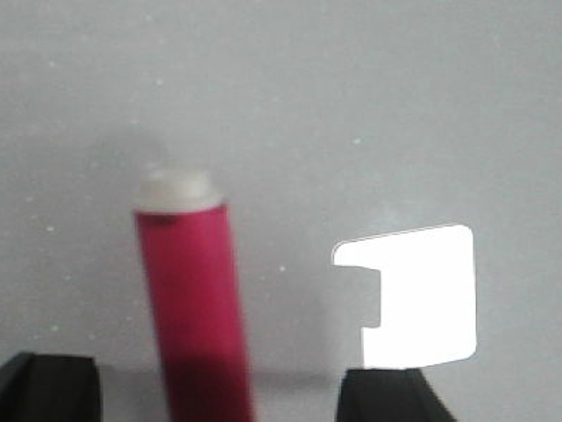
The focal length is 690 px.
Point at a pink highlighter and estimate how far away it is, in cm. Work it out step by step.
Pixel: (181, 213)
Edges: (168, 405), (249, 393)
Size in pixels = sqrt((249 - 168)**2 + (405 - 393)**2) = 82 px
True size ~ 1.6 cm
Distance from the camera = focal length * true size / size in pixels = 690 * 1.6 / 82 = 13.5 cm
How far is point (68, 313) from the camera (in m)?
0.124
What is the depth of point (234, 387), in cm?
13.2
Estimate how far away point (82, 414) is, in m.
0.102
